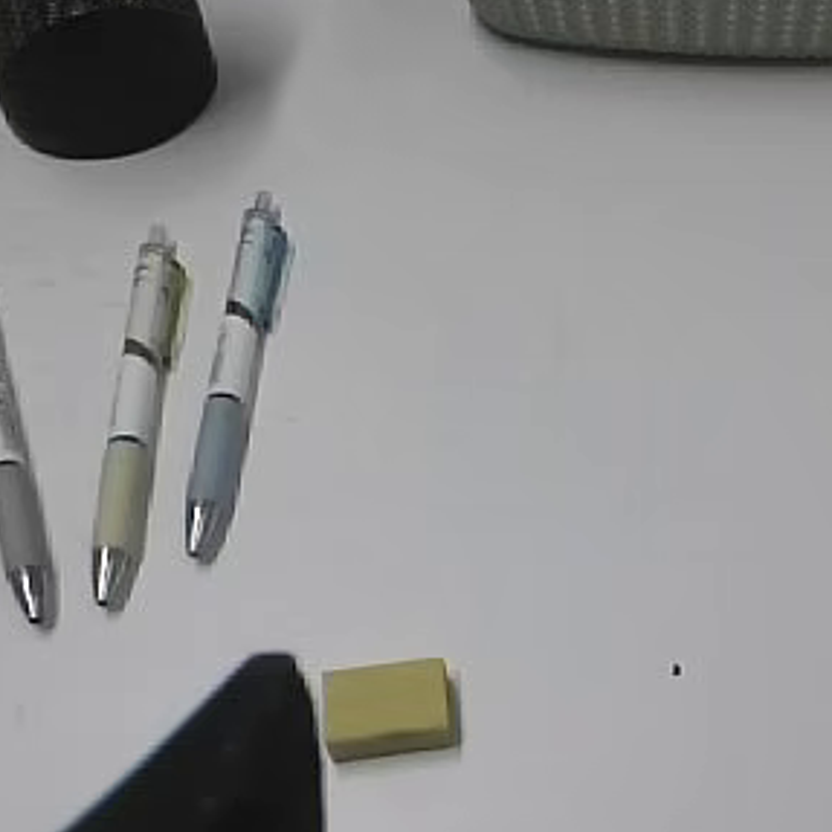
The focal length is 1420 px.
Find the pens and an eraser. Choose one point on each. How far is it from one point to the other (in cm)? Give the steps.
Pens: pixel (129, 418), depth ~ 42.4 cm
Eraser: pixel (387, 708), depth ~ 36.0 cm
Gap in the image plane ~ 11.5 cm
Depth gap = 42.4 - 36.0 = 6.4 cm
Total distance = sqrt(gap in the image plane**2 + depth gap**2) = sqrt(11.5**2 + 6.4**2) = 13.2 cm
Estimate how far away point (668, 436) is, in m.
0.424
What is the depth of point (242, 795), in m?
0.096
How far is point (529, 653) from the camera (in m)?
0.381
